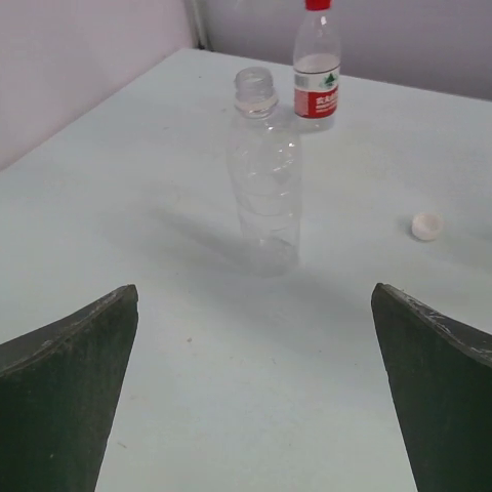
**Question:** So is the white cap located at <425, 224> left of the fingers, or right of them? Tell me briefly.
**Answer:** The white cap located at <425, 224>? right.

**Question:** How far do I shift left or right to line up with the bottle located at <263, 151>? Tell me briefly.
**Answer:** Probably 6 millimeters to the right.

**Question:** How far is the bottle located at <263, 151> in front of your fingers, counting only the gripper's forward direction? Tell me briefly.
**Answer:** 172 millimeters in the pointing direction.

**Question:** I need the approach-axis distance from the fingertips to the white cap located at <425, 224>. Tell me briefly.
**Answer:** The white cap located at <425, 224>: 216 millimeters.

